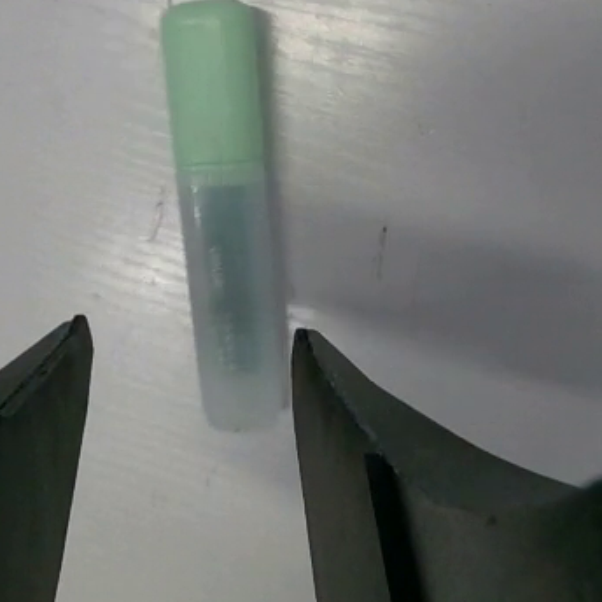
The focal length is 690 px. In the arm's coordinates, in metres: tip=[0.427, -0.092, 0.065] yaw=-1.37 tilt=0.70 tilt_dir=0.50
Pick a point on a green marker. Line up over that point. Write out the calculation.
Green marker: pixel (209, 35)
Going straight down, the gripper lands at: (240, 289)
Offset right in the image ≈ -0.008 m
Offset up in the image ≈ 0.068 m
Image right, in the arm's axes = (cos(yaw), sin(yaw)) = (cos(-1.37), sin(-1.37)) = (0.199, -0.980)
Image up, in the arm's axes = (-sin(yaw), cos(yaw)) = (0.980, 0.199)
Move = offset right × image right + offset up × image up = -0.008 × (0.199, -0.980) + 0.068 × (0.980, 0.199) = (0.065, 0.021) m
New position = tip + move = (0.427, -0.092) + (0.065, 0.021) = (0.492, -0.071) m
Length of the move = √(0.065² + 0.021²) = 0.068 m
Lined up before moving (within 0.02 m)? 0.068 ≥ 0.02, so no
